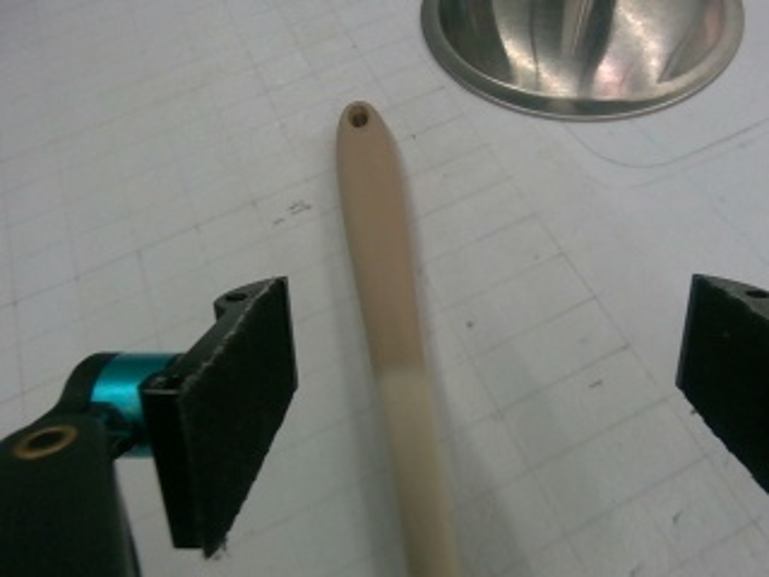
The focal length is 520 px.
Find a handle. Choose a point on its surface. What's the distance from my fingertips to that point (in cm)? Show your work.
Where the fingertips would meet: pixel (473, 327), depth ≈ 11.2 cm
Handle: pixel (385, 263), depth ≈ 18.2 cm
Ahead = object depth − fingertip depth = 18.2 − 11.2 = 7.0 cm
Right of the fingertips ≈ -2.5 cm
Down from the fingertips ≈ -1.7 cm
Distance = √(ahead² + right² + down²) = √(7.0² + (-2.5)² + (-1.7)²) = 7.6 cm
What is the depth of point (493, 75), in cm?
22.3
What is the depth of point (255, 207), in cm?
20.5
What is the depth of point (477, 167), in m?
0.204
